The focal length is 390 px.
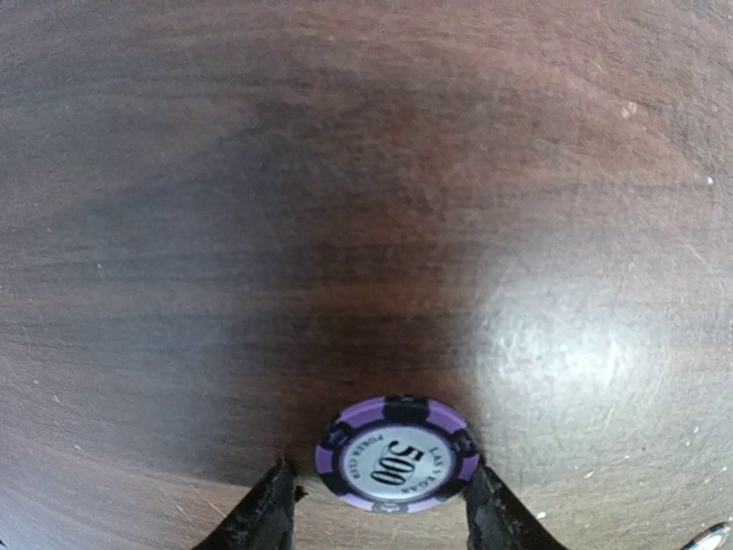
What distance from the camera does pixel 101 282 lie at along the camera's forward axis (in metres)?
0.074

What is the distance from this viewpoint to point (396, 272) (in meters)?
0.073

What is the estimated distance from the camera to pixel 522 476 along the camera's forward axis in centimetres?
9.2

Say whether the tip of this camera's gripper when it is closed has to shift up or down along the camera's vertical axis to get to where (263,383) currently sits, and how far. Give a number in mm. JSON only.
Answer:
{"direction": "up", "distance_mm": 31}

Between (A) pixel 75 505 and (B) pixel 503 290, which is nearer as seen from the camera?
(B) pixel 503 290

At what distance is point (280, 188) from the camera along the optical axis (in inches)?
2.65

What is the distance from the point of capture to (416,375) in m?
0.081

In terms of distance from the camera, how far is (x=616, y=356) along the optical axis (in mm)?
79

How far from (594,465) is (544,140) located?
0.090 metres

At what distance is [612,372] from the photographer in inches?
3.16

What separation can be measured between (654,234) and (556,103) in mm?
36

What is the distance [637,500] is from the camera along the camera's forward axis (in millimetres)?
100

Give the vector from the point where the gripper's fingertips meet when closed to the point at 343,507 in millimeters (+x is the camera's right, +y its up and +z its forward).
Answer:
(-11, -9, 4)

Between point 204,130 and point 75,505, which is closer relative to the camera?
point 204,130

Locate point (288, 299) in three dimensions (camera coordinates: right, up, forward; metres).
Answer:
(-0.017, -0.003, 0.075)

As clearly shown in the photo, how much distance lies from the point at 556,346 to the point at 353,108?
0.064 m

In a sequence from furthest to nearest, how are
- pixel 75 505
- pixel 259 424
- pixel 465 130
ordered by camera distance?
pixel 75 505 → pixel 259 424 → pixel 465 130

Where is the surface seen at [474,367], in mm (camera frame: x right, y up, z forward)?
(21, -17, 80)

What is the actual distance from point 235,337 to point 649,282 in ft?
0.304

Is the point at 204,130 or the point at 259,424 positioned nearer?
the point at 204,130

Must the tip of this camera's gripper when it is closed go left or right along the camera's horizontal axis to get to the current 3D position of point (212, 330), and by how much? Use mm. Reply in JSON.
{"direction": "left", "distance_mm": 36}

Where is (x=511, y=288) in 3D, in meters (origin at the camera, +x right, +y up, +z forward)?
(0.027, 0.000, 0.073)

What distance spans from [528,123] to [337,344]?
5.7 cm

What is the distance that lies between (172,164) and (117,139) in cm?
1.5

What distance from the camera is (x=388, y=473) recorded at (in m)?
0.086

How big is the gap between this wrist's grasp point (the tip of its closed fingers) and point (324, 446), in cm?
2.3

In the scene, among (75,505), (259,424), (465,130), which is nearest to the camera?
(465,130)
